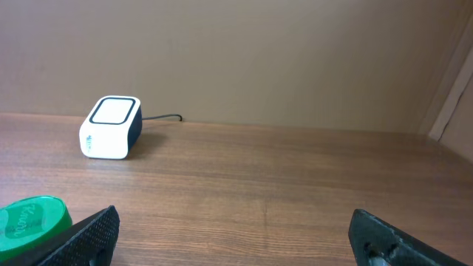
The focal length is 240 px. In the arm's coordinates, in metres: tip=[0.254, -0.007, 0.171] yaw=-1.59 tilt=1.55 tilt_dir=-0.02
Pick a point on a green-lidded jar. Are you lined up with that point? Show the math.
Green-lidded jar: pixel (30, 221)
Where the gripper would land if it went straight down: below the picture
Gap right in the picture ≈ -0.176 m
Gap up in the picture ≈ 0.084 m
Picture right, in the arm's axes = (cos(yaw), sin(yaw)) = (cos(-1.59), sin(-1.59)) = (-0.019, -1.000)
Picture up, in the arm's axes = (-sin(yaw), cos(yaw)) = (1.000, -0.019)
Move = gap right × picture right + gap up × picture up = -0.176 × (-0.019, -1.000) + 0.084 × (1.000, -0.019) = (0.087, 0.174) m
Target = tip + move = (0.254, -0.007) + (0.087, 0.174) = (0.341, 0.167) m
Distance to move = √(0.087² + 0.174²) = 0.195 m
Lined up (within 0.02 m)? 0.195 ≥ 0.02, so no
